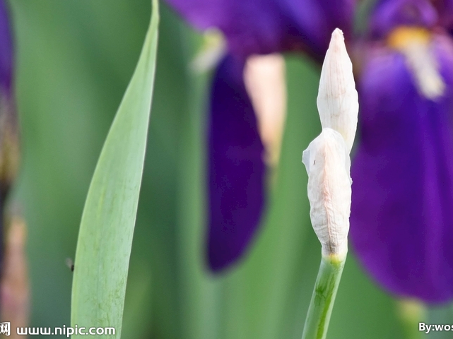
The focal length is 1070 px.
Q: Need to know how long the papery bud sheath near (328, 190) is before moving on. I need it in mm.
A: ~35 millimeters
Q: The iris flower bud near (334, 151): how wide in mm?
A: ~11 millimeters
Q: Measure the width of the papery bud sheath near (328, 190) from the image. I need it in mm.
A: ~11 millimeters
